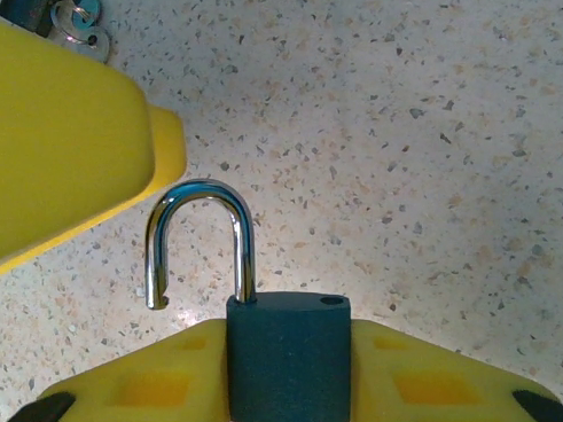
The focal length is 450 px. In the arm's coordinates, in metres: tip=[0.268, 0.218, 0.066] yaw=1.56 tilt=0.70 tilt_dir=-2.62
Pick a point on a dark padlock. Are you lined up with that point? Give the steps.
Dark padlock: pixel (288, 357)
Spot straight below the gripper: (290, 344)
Offset right in the image ≈ 0.004 m
Offset up in the image ≈ 0.000 m
Image right, in the arm's axes = (cos(yaw), sin(yaw)) = (cos(1.56), sin(1.56)) = (0.011, 1.000)
Image up, in the arm's axes = (-sin(yaw), cos(yaw)) = (-1.000, 0.011)
Move = offset right × image right + offset up × image up = 0.004 × (0.011, 1.000) + 0.000 × (-1.000, 0.011) = (0.000, 0.004) m
Target = tip + move = (0.268, 0.218) + (0.000, 0.004) = (0.268, 0.222) m
Length of the move = √(0.000² + 0.004²) = 0.004 m
Lined up (within 0.02 m)? 0.004 < 0.02, so yes
